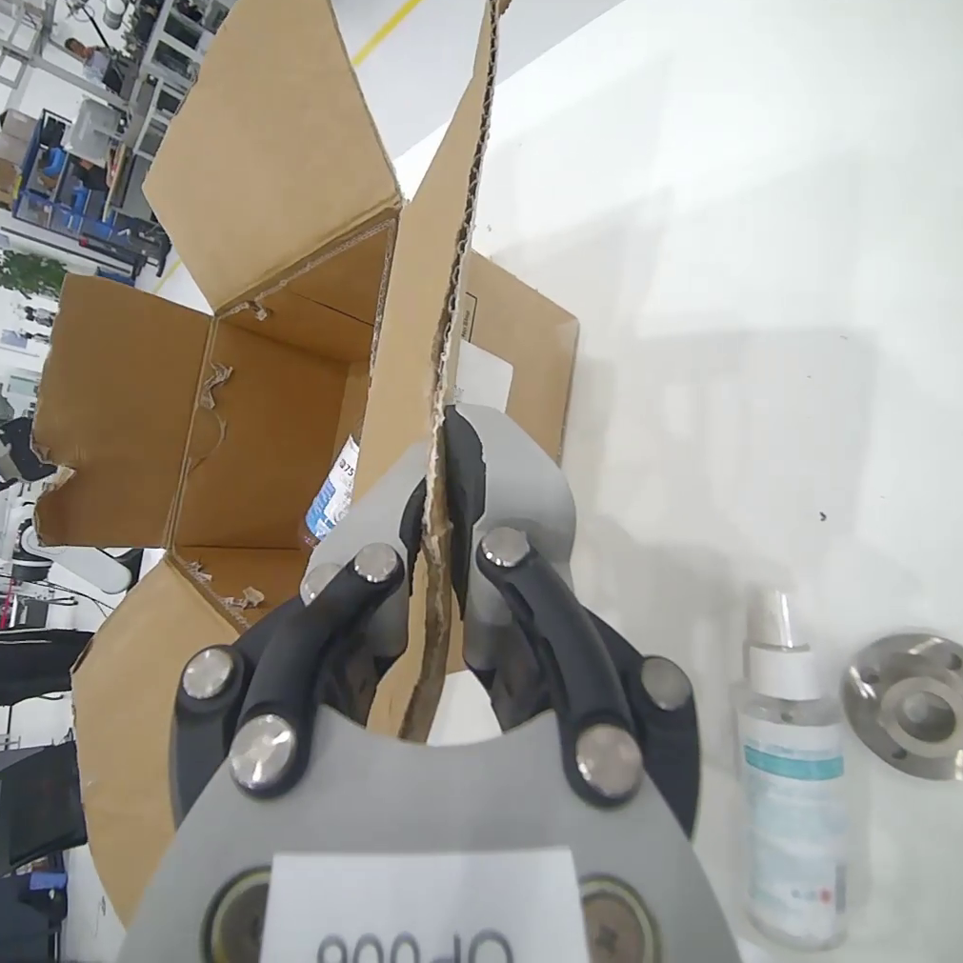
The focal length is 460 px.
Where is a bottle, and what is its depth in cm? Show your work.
Location: (792, 762)
Edge pixels: (740, 772), (843, 768)
Size in the image = √((843 - 740)² + (772 - 768)²) = 103 px
True size ≈ 3.9 cm
Distance = focal length · true size / size in the image = 460 · 3.9 / 103 = 17.4 cm
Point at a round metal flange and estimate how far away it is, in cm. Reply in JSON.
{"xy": [918, 695], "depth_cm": 15.4}
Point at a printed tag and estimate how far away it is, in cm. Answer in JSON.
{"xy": [504, 905], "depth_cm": 4.5}
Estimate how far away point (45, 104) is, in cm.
426.2
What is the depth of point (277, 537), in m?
0.477
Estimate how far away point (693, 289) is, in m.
0.261
